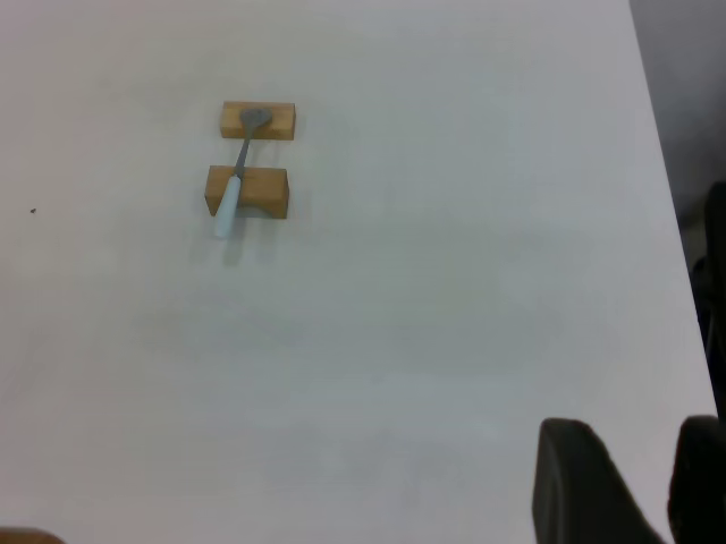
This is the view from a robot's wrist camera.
Distance of the surface at <273, 79> relative to the blue spoon @ <236, 175>? Reply in plain English.
About 14.0 cm.
Distance of the surface at <90, 145> relative to the surface at <125, 43>? Reply in plain English.
About 12.2 cm.
Distance of the surface at <641, 460> relative to the surface at <92, 88>? Reply in plain English.
About 53.9 cm.
